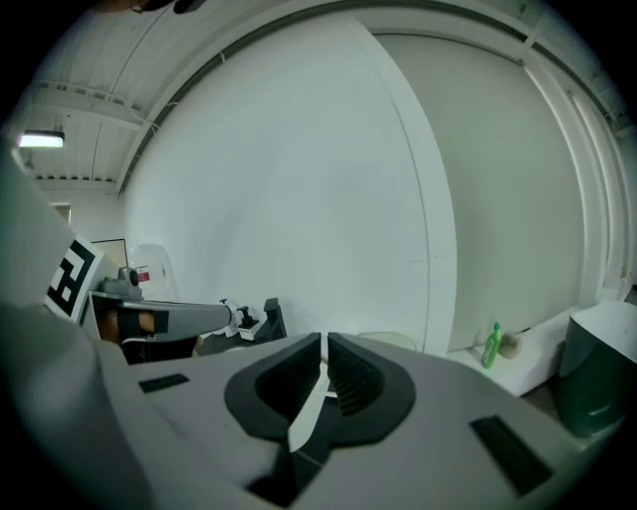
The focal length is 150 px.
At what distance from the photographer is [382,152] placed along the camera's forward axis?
0.379 meters

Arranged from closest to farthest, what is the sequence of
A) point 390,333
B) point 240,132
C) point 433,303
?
1. point 433,303
2. point 390,333
3. point 240,132

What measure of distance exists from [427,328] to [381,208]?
410 mm

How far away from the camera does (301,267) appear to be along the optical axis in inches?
19.61

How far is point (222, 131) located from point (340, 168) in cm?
64.6

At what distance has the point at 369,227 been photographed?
42.0 cm

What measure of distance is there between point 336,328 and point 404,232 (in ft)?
1.253

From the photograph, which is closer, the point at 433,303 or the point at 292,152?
the point at 433,303

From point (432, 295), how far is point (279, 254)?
515mm

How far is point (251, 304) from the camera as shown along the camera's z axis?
0.585 meters

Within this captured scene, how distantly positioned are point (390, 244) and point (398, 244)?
0.023m

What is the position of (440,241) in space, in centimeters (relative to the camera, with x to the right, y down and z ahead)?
(34.5, -3.8, 36.3)

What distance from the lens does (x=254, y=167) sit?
50.3 cm

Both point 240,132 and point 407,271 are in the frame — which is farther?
point 240,132

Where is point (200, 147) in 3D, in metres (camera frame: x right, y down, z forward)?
(-0.652, -0.584, 0.587)

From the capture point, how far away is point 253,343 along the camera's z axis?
52.8 centimetres

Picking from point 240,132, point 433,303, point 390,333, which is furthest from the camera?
point 240,132

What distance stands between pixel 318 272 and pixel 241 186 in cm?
45.1

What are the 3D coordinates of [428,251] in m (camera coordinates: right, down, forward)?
(0.311, -0.010, 0.378)

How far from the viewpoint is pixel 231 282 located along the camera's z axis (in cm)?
60.2

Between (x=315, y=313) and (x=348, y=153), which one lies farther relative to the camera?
(x=315, y=313)

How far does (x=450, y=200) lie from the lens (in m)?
0.337

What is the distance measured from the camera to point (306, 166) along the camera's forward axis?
44.9 centimetres
